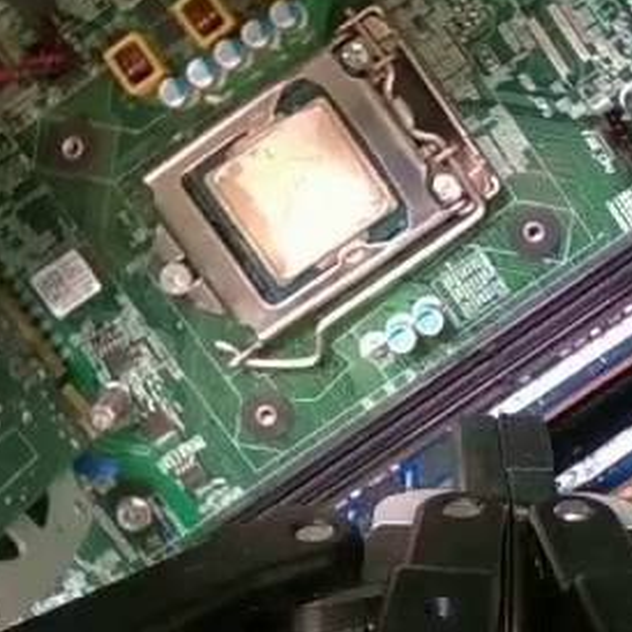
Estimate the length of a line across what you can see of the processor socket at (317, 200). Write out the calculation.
Actual span ≈ 5.1 cm
Opposite edges: (245, 106), (382, 286)
Span in the image = √((382 − 245)² + (286 − 106)²) = 226 px
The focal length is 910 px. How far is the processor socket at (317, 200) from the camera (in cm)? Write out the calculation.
Depth = focal length × actual span ÷ span in the image = 910 × 5.1 ÷ 226 = 20.5 cm
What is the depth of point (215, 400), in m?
0.211
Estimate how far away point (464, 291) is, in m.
0.210
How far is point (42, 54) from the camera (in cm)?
19.9
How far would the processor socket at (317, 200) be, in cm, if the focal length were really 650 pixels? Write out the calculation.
Depth = focal length × actual span ÷ span in the image = 650 × 5.1 ÷ 226 = 14.7 cm
